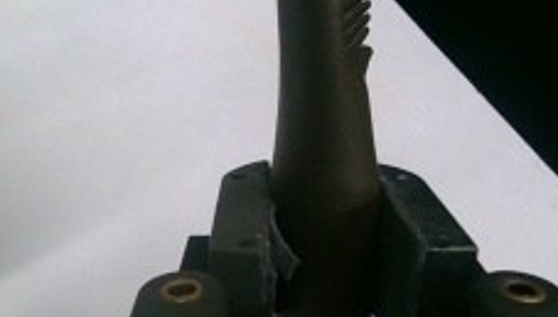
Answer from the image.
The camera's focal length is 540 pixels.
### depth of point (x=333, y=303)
~8.5 centimeters

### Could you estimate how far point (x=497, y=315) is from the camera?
~6.6 centimeters

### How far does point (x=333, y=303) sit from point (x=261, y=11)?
~27.5 centimeters

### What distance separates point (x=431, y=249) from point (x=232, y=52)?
~24.7 centimeters

